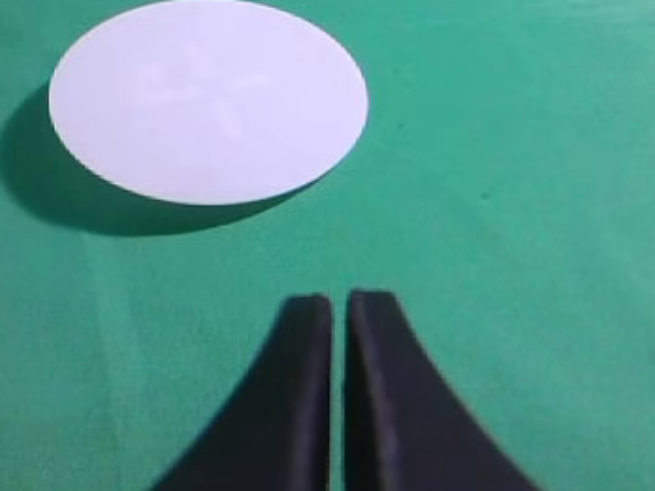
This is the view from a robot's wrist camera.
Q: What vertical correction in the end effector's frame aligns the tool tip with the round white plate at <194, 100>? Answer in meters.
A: down by 0.044
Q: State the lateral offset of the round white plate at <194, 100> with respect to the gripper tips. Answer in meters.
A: left by 0.053
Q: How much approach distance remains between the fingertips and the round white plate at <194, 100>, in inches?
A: 8.7
